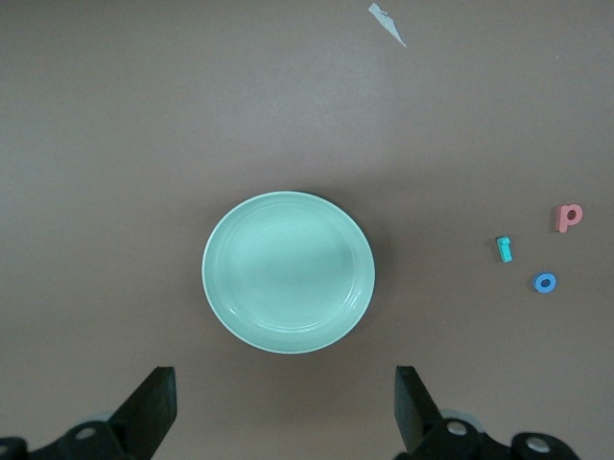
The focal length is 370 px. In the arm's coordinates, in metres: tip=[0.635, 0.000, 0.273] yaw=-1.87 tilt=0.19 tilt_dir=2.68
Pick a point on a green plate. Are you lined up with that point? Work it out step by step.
Green plate: at (289, 267)
Where the gripper would land: (308, 222)
Offset right in the picture ≈ -0.024 m
Offset up in the picture ≈ -0.054 m
Picture right, in the arm's axes = (cos(yaw), sin(yaw)) = (cos(-1.87), sin(-1.87)) = (-0.295, -0.956)
Picture up, in the arm's axes = (-sin(yaw), cos(yaw)) = (0.956, -0.295)
Move = offset right * picture right + offset up * picture up = -0.024 * (-0.295, -0.956) + (-0.054) * (0.956, -0.295) = (-0.045, 0.039) m
Goal = tip + move = (0.635, 0.000) + (-0.045, 0.039) = (0.590, 0.039) m
Length of the move = sqrt((-0.045)^2 + 0.039^2) = 0.060 m
Lined up (within 0.02 m)? 0.060 >= 0.02, so no
